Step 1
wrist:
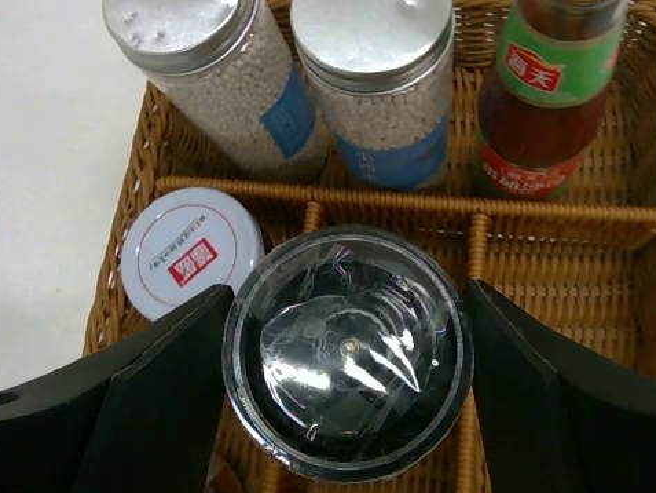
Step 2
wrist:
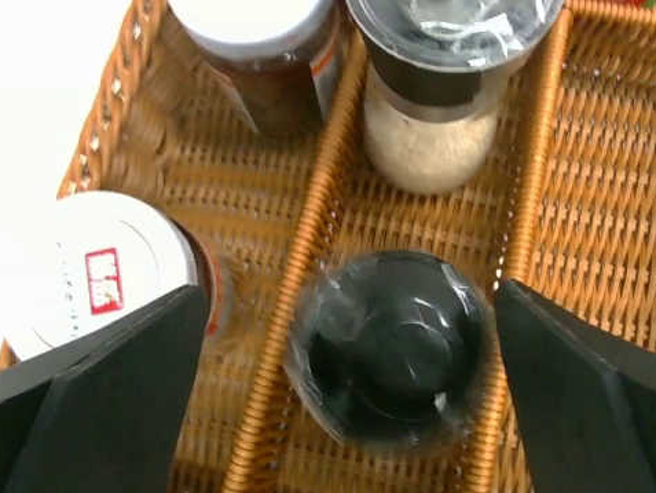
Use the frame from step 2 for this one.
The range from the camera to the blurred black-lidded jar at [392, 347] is 13.7 cm.
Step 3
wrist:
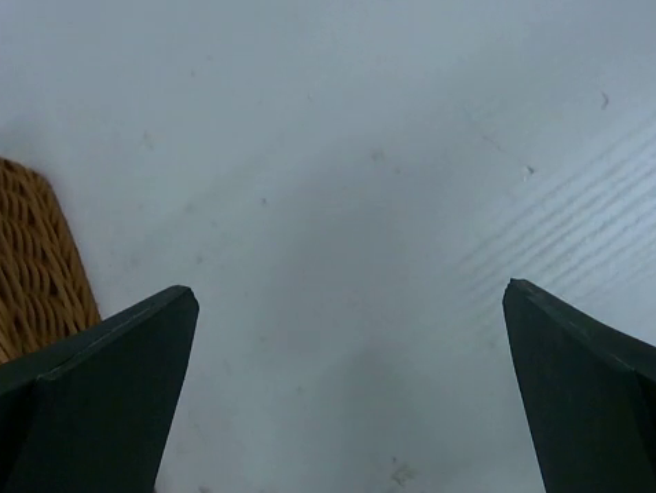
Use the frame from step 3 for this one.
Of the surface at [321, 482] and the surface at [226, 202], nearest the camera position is the surface at [321, 482].
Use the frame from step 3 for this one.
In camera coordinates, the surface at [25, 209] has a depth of 30.7 cm.
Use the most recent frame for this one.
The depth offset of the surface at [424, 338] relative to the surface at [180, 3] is -10.8 cm.
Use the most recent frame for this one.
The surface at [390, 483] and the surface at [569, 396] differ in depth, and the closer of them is the surface at [569, 396].
